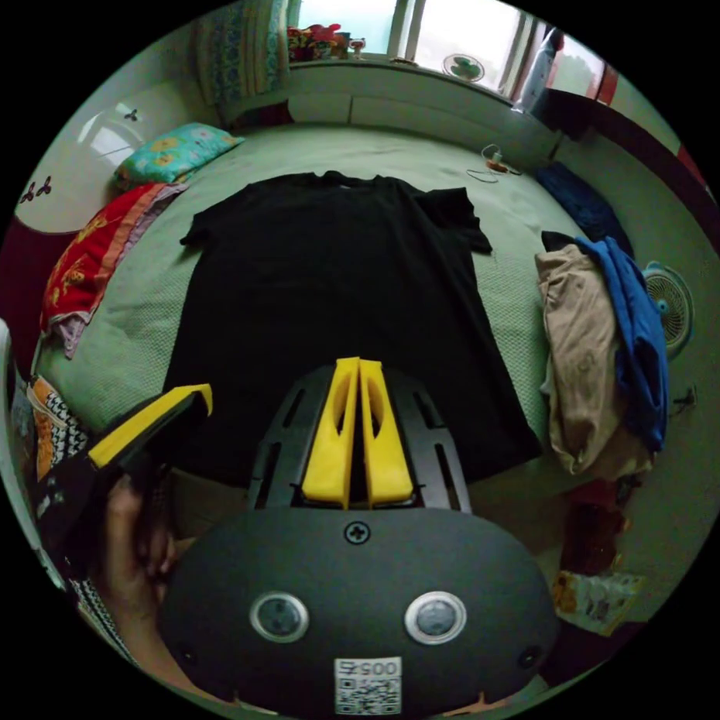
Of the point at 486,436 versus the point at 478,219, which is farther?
the point at 478,219

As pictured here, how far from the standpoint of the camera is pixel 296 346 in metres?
0.294

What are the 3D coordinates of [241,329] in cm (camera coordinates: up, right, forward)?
(4.7, -17.9, 29.9)

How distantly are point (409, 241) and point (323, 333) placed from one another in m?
0.251

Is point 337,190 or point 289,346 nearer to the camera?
point 289,346

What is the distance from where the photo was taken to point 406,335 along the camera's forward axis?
1.004 feet

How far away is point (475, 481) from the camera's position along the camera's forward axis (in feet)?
0.795

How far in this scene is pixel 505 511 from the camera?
0.730 feet

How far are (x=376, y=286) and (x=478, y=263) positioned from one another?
23.6 centimetres

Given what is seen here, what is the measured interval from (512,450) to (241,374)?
0.399 m

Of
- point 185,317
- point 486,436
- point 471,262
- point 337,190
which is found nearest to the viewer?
point 486,436

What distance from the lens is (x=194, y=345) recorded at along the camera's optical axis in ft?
0.944

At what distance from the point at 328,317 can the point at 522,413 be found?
314 mm

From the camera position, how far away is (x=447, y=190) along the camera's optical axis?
408 millimetres

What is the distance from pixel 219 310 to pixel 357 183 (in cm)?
45.8

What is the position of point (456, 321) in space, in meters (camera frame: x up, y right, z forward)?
(0.061, 0.150, 0.317)

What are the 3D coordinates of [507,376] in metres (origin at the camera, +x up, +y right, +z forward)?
(-0.023, 0.215, 0.273)

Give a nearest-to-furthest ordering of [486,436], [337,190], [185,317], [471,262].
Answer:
[486,436] < [185,317] < [471,262] < [337,190]

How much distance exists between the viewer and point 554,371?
0.237 metres

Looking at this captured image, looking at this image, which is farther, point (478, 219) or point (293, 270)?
point (478, 219)

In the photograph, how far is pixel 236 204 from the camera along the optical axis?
41.1cm

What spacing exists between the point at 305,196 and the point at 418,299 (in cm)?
38.1

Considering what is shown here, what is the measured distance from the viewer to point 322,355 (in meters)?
0.289
